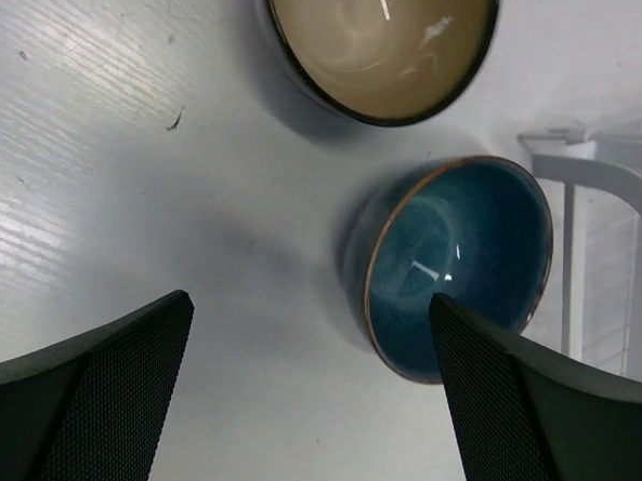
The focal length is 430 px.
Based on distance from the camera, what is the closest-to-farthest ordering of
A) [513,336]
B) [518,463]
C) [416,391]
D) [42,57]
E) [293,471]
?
1. [518,463]
2. [513,336]
3. [42,57]
4. [293,471]
5. [416,391]

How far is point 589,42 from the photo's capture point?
1.092 feet

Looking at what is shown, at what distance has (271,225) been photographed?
0.847 feet

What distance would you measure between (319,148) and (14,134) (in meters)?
0.155

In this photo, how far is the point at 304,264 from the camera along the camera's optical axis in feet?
0.897

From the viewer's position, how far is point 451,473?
1.268 ft

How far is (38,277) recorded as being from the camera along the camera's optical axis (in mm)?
214

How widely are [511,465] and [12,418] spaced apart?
90 millimetres

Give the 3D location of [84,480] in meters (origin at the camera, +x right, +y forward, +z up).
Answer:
(-0.048, 0.085, -0.049)

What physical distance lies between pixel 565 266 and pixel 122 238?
0.296 metres

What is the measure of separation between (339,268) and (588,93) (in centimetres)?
25.8

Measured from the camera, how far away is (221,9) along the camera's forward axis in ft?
0.723

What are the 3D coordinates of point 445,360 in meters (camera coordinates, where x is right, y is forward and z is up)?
(0.039, 0.130, -0.037)

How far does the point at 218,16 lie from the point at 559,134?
0.901ft

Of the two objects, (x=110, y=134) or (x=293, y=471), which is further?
(x=293, y=471)

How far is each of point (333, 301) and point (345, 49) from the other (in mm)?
158

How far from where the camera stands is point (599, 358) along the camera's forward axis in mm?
446

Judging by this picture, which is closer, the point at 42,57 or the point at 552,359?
the point at 552,359

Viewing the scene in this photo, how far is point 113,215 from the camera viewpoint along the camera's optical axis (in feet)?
0.727

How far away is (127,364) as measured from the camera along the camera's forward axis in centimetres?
10.3

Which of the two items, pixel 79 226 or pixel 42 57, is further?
pixel 79 226

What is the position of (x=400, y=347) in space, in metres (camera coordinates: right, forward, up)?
(0.050, 0.265, -0.067)

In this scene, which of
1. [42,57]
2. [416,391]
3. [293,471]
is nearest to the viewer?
[42,57]
